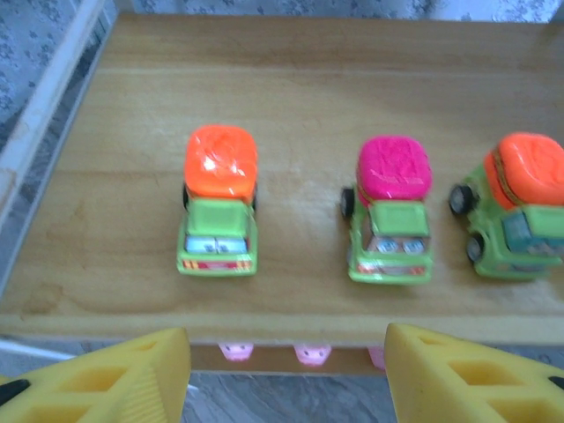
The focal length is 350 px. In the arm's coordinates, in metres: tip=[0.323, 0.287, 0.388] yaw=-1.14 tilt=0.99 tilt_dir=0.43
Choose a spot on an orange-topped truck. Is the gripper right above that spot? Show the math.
Orange-topped truck: pixel (509, 197)
Spot straight below the gripper: (286, 404)
Offset right in the image ≈ 0.081 m
Offset up in the image ≈ 0.049 m
Image right, in the arm's axes = (cos(yaw), sin(yaw)) = (cos(-1.14), sin(-1.14)) = (0.418, -0.909)
Image up, in the arm's axes = (-sin(yaw), cos(yaw)) = (0.909, 0.418)
Move = offset right · image right + offset up · image up = 0.081 · (0.418, -0.909) + 0.049 · (0.909, 0.418) = (0.078, -0.053) m
Goal = tip + move = (0.323, 0.287) + (0.078, -0.053) = (0.401, 0.234) m
Length of the move = √(0.078² + (-0.053)²) = 0.094 m
Lined up (within 0.02 m)? 0.094 ≥ 0.02, so no
